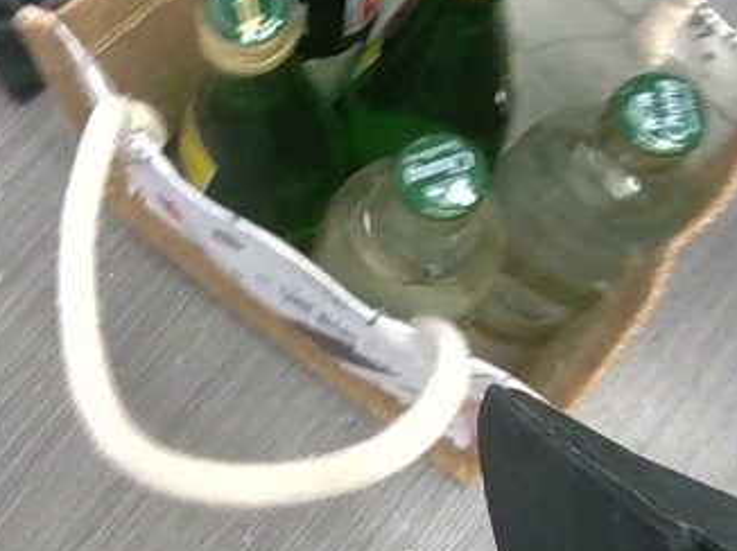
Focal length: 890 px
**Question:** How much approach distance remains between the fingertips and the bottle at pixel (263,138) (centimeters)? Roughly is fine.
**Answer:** 14

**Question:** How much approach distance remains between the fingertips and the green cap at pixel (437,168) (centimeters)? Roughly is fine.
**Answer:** 10

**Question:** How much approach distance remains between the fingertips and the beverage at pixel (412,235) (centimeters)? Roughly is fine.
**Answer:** 10

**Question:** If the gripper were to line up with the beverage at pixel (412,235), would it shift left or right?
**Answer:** right

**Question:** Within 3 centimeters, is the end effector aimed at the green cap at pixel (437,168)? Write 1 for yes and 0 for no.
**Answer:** 0

